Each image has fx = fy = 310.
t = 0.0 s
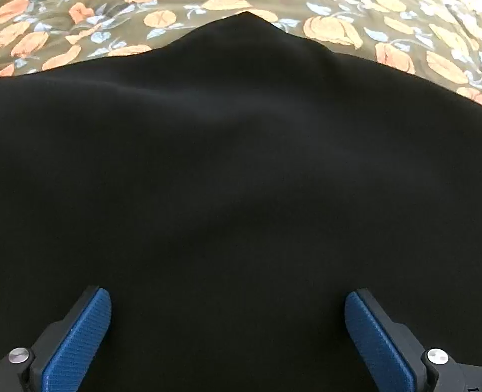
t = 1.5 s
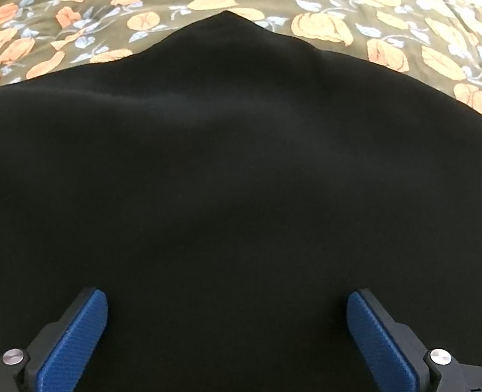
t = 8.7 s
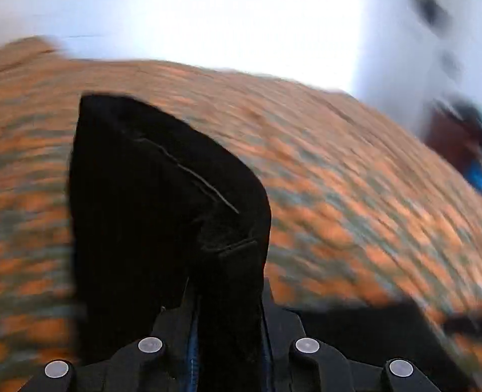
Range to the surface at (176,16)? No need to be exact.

around 1669 millimetres

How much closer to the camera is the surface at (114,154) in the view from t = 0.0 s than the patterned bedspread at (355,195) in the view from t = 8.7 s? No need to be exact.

509 millimetres

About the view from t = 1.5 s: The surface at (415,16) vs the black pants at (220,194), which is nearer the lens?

the black pants at (220,194)

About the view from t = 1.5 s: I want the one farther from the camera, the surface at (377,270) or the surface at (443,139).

the surface at (443,139)

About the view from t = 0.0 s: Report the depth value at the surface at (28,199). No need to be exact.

around 114 millimetres

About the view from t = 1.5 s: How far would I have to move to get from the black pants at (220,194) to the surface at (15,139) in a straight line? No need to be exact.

around 109 millimetres

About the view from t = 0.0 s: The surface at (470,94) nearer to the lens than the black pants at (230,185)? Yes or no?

no

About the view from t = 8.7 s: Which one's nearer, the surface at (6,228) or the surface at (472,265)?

the surface at (6,228)

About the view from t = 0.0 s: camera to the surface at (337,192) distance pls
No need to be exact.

around 123 millimetres

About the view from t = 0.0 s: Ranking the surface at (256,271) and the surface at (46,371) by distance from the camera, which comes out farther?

the surface at (256,271)

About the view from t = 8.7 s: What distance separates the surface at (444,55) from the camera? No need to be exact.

around 2181 millimetres

